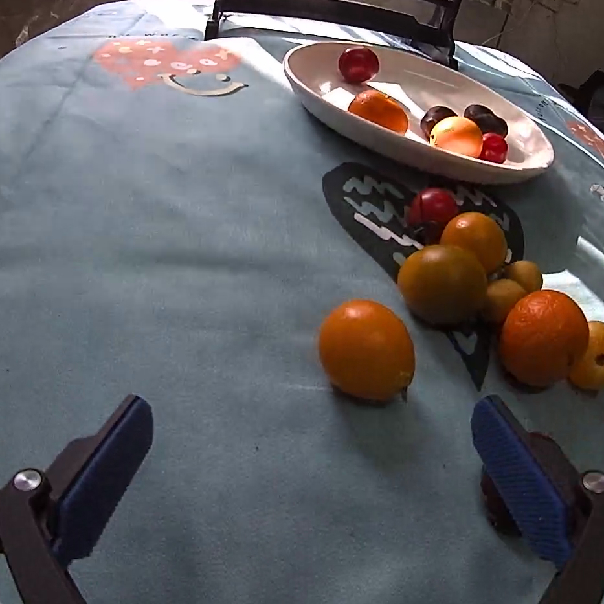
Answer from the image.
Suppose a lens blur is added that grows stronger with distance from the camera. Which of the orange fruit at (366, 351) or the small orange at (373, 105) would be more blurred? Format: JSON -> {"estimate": "the small orange"}
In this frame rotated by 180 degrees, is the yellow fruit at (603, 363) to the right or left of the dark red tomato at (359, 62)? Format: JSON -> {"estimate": "left"}
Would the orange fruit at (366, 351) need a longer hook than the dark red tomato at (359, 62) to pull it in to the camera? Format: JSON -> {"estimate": "no"}
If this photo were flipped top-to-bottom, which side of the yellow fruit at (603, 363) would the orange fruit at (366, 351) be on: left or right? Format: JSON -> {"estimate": "left"}
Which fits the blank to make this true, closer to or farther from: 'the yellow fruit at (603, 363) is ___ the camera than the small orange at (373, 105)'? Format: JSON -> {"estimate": "closer to"}
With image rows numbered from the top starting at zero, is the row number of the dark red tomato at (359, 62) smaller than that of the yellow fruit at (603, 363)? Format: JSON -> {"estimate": "yes"}
